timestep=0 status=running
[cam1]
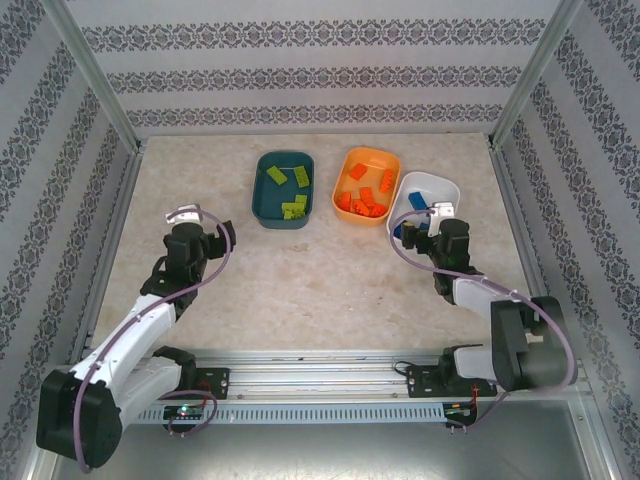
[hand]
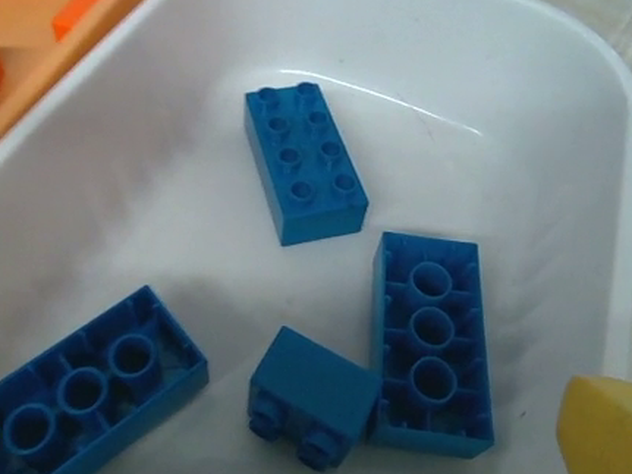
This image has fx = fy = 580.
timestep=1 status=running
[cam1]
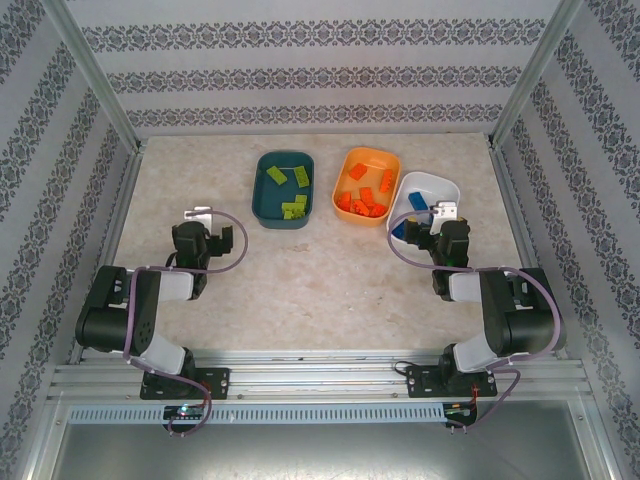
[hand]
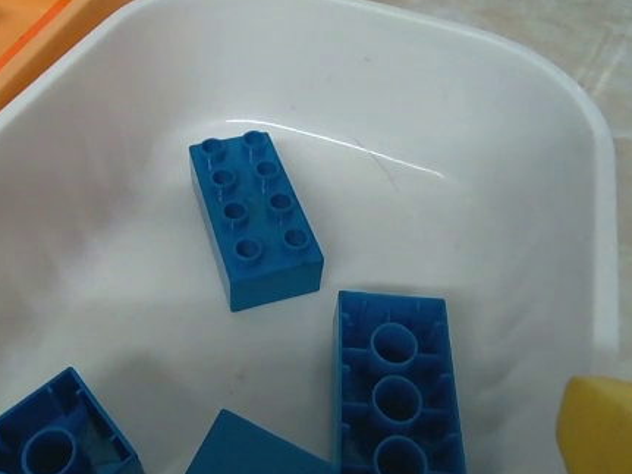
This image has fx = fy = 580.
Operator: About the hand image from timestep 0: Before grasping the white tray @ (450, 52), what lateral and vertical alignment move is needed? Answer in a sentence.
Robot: Pointing the fingers straight at the white tray @ (450, 52) calls for a shift of 72mm to the right and 21mm up.
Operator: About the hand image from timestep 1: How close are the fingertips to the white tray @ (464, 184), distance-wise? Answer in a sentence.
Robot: The white tray @ (464, 184) lies roughly 160mm from the fingertips.
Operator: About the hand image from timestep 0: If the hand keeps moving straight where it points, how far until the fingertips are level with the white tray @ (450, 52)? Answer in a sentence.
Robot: In the gripper's forward direction, the gap from the tips to the white tray @ (450, 52) measures 165mm.
